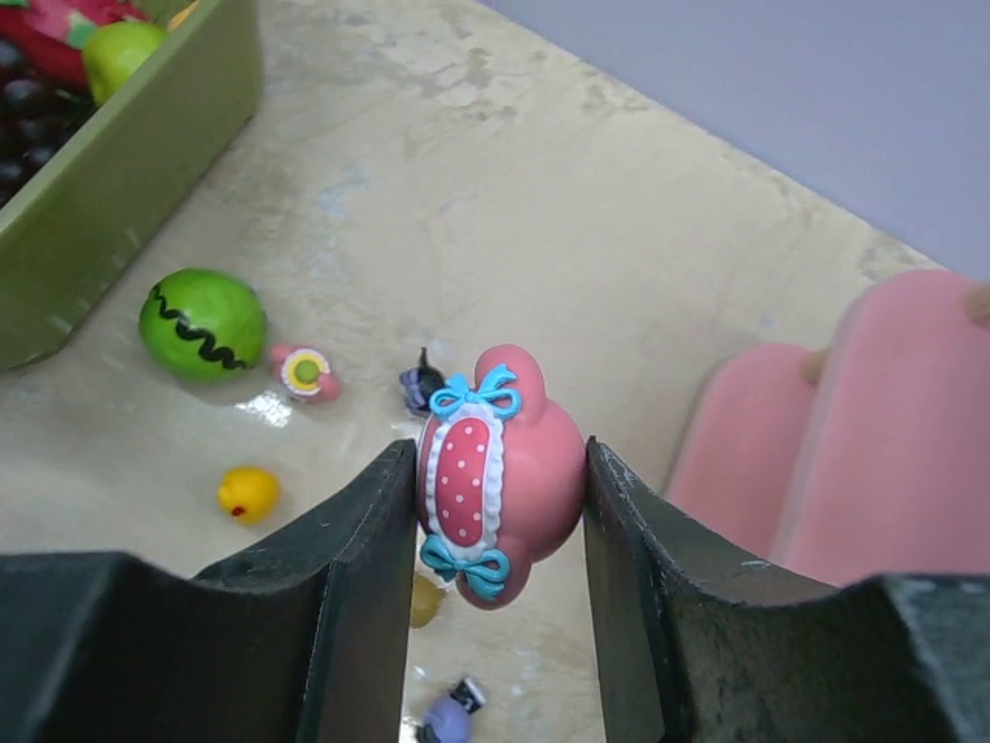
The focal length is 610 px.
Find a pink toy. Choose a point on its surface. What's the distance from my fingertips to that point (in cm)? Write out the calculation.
Where the fingertips would meet: at (501, 454), depth ≈ 14.9 cm
Pink toy: at (303, 372), depth ≈ 43.1 cm
Ahead = object depth - fingertip depth = 43.1 - 14.9 = 28.2 cm
Right of the fingertips ≈ -14.3 cm
Down from the fingertips ≈ -2.4 cm
Straight-line distance = √(ahead² + right² + down²) = √(28.2² + (-14.3)² + (-2.4)²) = 31.7 cm
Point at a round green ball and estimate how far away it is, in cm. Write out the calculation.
Location: (204, 305)
Opposite edges: (203, 270), (203, 381)
Size in the image = 381 - 270 = 111 px
Physical size ≈ 7.7 cm
Depth = focal length · physical size / size in the image = 610 · 7.7 / 111 = 42.3 cm
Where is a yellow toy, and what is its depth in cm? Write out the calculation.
Location: (249, 491)
Opposite edges: (224, 477), (271, 508)
Size in the image = √((271 - 224)² + (508 - 477)²) = 56 px
Physical size ≈ 3.8 cm
Depth = focal length · physical size / size in the image = 610 · 3.8 / 56 = 41.4 cm
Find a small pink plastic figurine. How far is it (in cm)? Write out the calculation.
Location: (500, 496)
Opposite edges: (497, 607), (506, 346)
Size in the image = √((506 - 497)² + (607 - 346)²) = 261 px
Physical size ≈ 5.6 cm
Depth = focal length · physical size / size in the image = 610 · 5.6 / 261 = 13.1 cm
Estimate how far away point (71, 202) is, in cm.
34.4
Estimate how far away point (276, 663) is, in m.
0.06
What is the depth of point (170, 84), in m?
0.37
